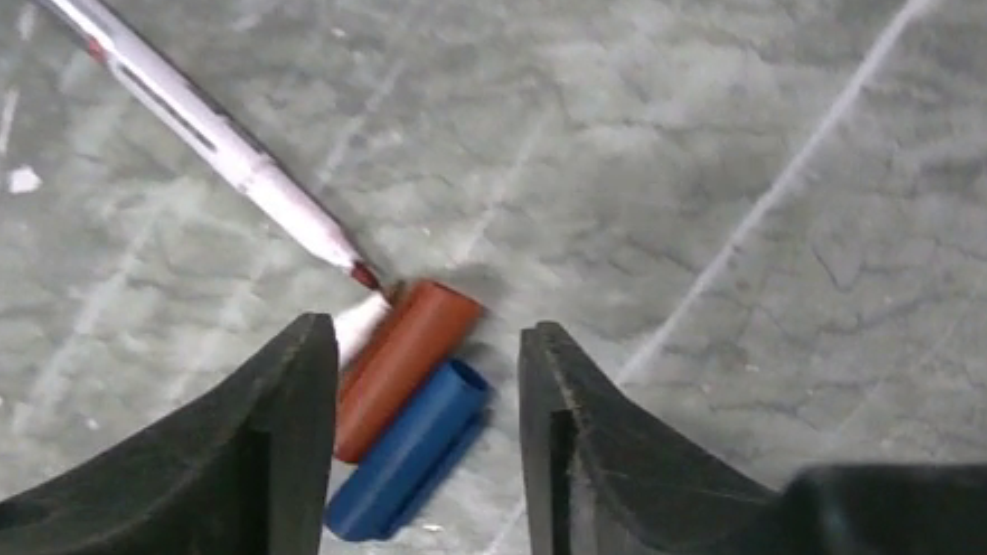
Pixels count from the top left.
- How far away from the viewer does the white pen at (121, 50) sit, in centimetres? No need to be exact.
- Approx. 22 cm
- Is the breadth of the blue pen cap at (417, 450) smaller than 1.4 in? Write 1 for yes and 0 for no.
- 1
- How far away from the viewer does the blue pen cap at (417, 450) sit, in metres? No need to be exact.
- Approx. 0.19 m
